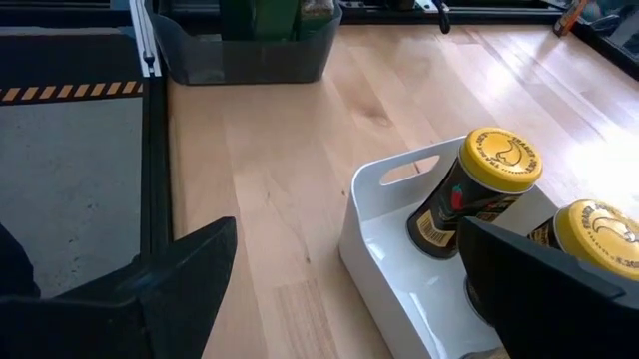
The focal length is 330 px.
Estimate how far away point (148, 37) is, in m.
0.353
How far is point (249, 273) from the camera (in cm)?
24.6
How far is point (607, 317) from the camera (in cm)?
6.1
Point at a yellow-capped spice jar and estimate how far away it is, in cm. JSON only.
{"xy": [495, 170], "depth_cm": 19.0}
